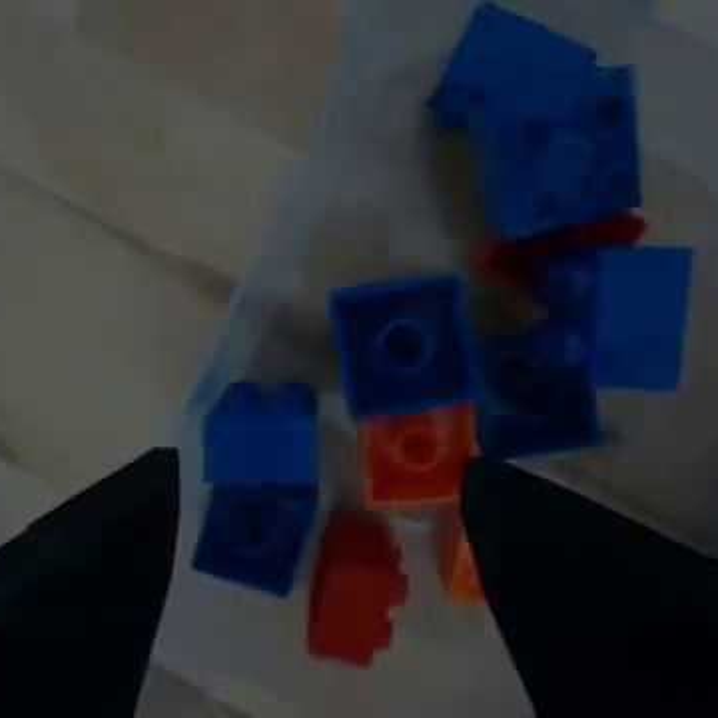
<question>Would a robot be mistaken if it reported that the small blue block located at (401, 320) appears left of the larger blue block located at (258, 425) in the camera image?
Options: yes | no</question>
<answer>yes</answer>
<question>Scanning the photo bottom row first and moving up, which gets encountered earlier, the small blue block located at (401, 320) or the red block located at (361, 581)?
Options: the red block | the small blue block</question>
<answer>the red block</answer>
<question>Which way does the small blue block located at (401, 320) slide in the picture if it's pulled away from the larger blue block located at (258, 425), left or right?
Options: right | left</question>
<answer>right</answer>
